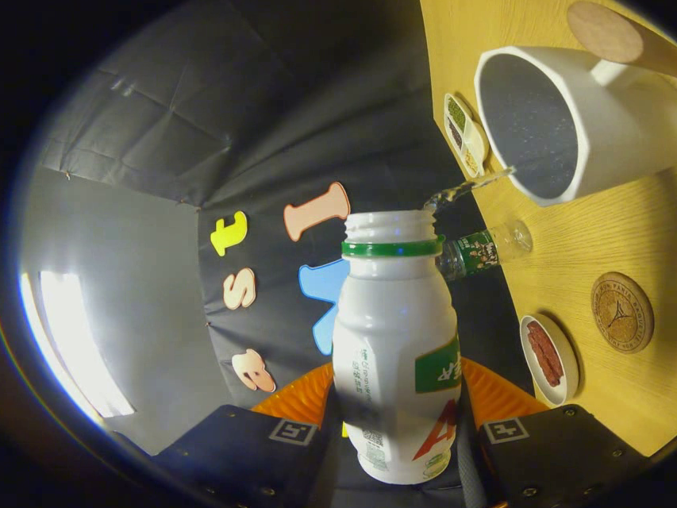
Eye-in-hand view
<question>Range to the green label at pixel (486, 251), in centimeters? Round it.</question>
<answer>It's about 35 centimeters away.</answer>
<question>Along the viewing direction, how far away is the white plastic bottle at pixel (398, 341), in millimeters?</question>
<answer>It's roughly 79 millimeters from the lens.</answer>
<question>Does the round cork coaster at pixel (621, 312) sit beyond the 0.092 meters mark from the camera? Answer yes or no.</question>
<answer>yes</answer>
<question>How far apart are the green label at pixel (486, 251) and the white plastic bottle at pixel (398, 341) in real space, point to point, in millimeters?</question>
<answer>337 millimeters or so.</answer>
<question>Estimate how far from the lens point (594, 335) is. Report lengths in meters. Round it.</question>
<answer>It's roughly 0.18 meters from the lens.</answer>
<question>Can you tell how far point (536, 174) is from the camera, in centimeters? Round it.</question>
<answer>9 centimeters or so.</answer>
